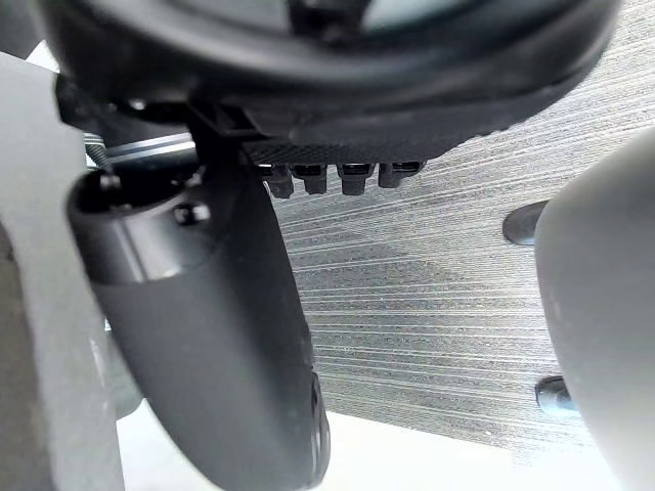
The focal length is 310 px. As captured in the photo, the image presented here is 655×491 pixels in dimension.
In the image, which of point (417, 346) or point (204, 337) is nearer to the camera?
point (204, 337)

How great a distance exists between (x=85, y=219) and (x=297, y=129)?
3.6 cm

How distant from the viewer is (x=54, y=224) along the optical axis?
0.452 ft

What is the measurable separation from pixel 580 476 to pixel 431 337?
337mm

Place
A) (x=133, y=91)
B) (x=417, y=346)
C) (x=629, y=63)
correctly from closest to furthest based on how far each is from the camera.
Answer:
(x=133, y=91) → (x=629, y=63) → (x=417, y=346)

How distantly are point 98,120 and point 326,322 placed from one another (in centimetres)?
76.3

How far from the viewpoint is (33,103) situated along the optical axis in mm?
136

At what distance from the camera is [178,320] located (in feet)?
0.168

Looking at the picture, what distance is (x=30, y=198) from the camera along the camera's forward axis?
130mm

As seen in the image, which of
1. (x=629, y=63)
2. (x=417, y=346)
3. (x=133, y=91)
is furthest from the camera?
(x=417, y=346)

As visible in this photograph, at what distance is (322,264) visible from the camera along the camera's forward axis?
776 millimetres

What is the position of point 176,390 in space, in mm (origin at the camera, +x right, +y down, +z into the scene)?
(-28, 25, 57)

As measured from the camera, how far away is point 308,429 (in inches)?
2.93

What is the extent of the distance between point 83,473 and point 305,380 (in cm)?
14.0

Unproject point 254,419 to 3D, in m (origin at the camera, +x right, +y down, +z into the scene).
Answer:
(-0.015, 0.034, 0.063)

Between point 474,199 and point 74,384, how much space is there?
2.020 feet

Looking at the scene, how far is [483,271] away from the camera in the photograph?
0.593 m

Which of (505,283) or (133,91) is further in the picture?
(505,283)

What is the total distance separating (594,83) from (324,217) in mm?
548

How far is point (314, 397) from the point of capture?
80mm

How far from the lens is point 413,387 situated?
68.5cm

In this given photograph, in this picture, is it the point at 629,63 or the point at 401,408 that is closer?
the point at 629,63

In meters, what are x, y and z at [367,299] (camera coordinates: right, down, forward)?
(0.085, 0.112, 0.721)
